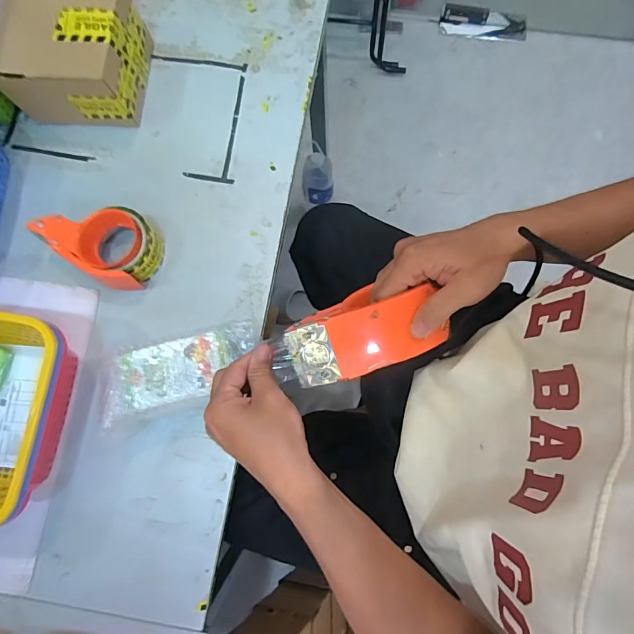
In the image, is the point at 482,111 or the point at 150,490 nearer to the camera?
the point at 150,490

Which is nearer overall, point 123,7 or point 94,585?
point 94,585

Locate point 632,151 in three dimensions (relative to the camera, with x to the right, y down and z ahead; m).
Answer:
(1.078, -0.565, 1.357)

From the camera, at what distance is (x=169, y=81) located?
2.065ft

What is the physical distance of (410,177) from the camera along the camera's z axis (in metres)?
1.377

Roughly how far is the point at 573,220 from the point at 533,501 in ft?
0.831

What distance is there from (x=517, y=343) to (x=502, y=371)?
2.8 centimetres

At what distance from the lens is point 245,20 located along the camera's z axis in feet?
2.098

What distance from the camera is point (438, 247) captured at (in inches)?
13.53

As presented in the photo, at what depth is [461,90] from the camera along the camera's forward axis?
1.441 meters

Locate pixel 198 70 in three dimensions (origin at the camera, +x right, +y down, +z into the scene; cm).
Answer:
(-18.0, -37.6, 63.1)

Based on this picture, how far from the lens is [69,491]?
52.6 centimetres

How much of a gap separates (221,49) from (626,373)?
2.249ft

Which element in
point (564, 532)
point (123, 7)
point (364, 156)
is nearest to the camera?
point (564, 532)

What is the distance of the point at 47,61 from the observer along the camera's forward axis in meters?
0.518

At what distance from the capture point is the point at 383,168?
4.541 feet

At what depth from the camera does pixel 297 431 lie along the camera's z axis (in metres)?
0.354

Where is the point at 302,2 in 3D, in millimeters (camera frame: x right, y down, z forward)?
(-23, -496, 643)

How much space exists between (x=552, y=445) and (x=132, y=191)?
594mm

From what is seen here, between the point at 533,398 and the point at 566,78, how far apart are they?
5.400 ft

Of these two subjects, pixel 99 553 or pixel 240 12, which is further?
pixel 240 12

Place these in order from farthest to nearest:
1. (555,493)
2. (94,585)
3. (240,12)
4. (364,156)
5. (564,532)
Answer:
(364,156) > (240,12) > (94,585) > (555,493) > (564,532)

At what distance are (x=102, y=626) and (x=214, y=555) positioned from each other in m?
0.148
